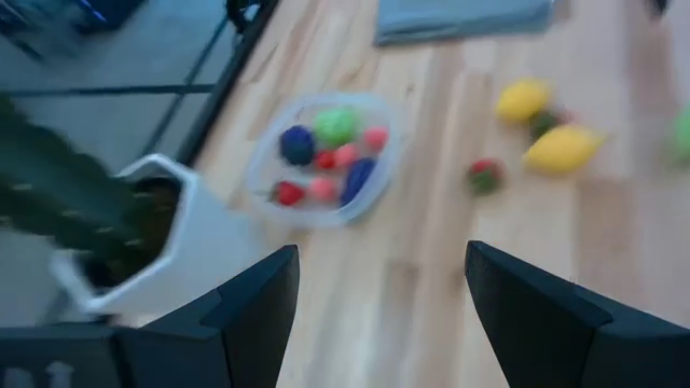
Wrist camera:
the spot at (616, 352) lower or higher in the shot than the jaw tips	lower
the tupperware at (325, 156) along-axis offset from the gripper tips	0.31 metres
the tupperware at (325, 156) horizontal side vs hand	left
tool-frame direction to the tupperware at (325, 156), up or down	down
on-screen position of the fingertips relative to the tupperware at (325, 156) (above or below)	below
